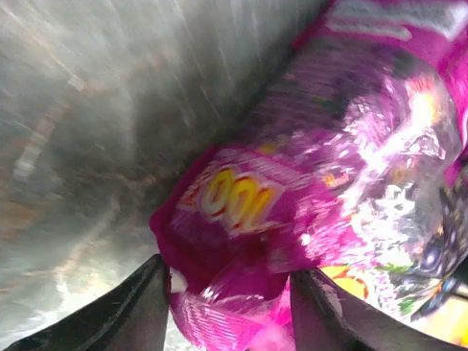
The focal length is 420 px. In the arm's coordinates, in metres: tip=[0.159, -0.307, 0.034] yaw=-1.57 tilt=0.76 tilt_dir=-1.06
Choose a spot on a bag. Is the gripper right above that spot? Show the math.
Bag: pixel (339, 163)
Where the gripper would land: (228, 264)
Error right in the picture ≈ 0.028 m
Error up in the picture ≈ 0.038 m
Picture right, in the arm's axes = (cos(yaw), sin(yaw)) = (cos(-1.57), sin(-1.57)) = (0.001, -1.000)
Picture up, in the arm's axes = (-sin(yaw), cos(yaw)) = (1.000, 0.001)
Move = error right × picture right + error up × picture up = 0.028 × (0.001, -1.000) + 0.038 × (1.000, 0.001) = (0.038, -0.028) m
New position = tip + move = (0.159, -0.307) + (0.038, -0.028) = (0.197, -0.335) m
Length of the move = √(0.038² + (-0.028)²) = 0.047 m
Lined up (within 0.02 m)? 0.047 ≥ 0.02, so no
